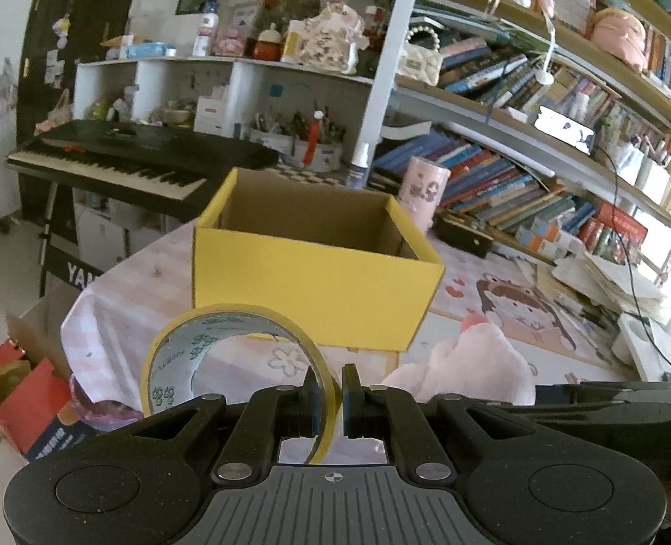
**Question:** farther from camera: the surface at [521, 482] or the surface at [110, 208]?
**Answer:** the surface at [110, 208]

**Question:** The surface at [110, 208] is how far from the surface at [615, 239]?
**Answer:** 176.0 cm

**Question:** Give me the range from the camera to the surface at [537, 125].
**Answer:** 68.6 cm

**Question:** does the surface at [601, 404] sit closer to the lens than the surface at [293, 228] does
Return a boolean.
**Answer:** true

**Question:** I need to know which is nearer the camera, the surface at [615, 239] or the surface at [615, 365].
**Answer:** the surface at [615, 365]

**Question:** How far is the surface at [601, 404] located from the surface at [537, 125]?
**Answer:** 81.9 cm

